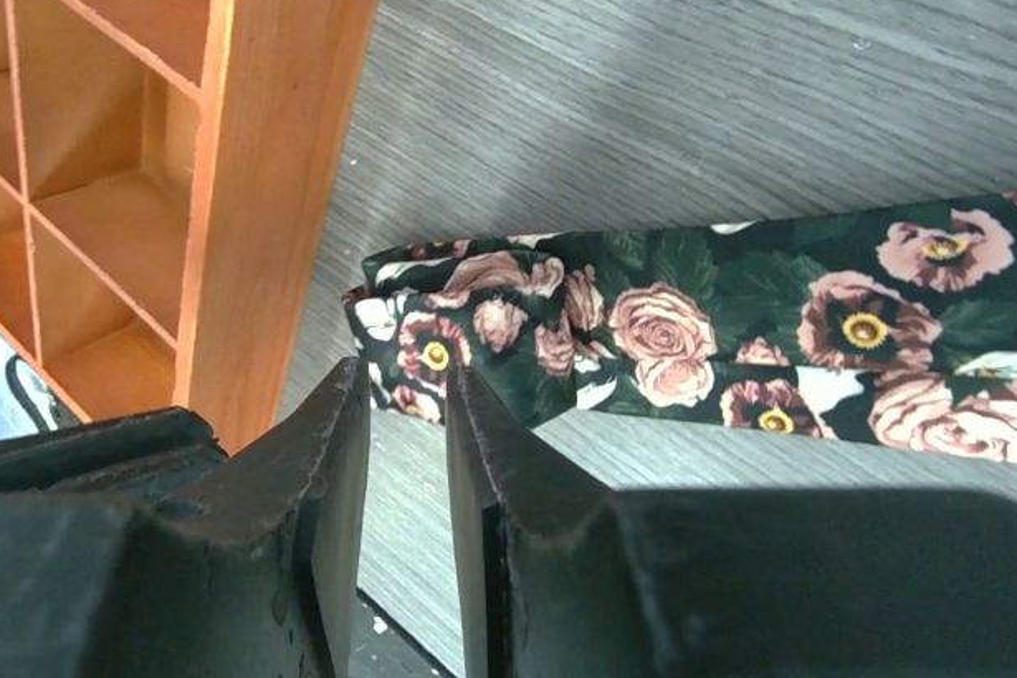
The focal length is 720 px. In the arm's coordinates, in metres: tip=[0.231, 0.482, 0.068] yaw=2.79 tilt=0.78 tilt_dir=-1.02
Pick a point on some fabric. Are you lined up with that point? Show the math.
Fabric: pixel (911, 326)
Spot straight below the gripper: (455, 343)
Offset right in the image ≈ 0.082 m
Offset up in the image ≈ 0.020 m
Image right, in the arm's axes = (cos(yaw), sin(yaw)) = (cos(2.79), sin(2.79)) = (-0.939, 0.344)
Image up, in the arm's axes = (-sin(yaw), cos(yaw)) = (-0.344, -0.939)
Move = offset right · image right + offset up · image up = 0.082 · (-0.939, 0.344) + 0.020 · (-0.344, -0.939) = (-0.084, 0.009) m
New position = tip + move = (0.231, 0.482) + (-0.084, 0.009) = (0.147, 0.491) m
Distance to move = √((-0.084)² + 0.009²) = 0.084 m
Lined up (within 0.02 m)? 0.084 ≥ 0.02, so no
